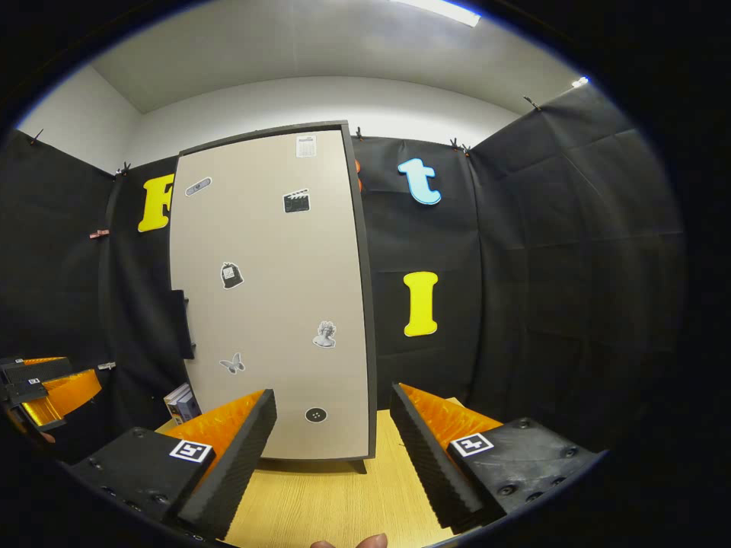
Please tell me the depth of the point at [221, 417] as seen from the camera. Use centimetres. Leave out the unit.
8.8
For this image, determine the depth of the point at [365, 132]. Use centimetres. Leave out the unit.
108.4
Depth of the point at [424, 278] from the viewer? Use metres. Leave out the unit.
1.017
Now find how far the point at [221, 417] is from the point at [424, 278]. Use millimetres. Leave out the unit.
984
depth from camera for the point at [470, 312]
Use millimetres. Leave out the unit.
1052
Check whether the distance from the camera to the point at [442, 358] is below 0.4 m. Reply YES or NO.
NO
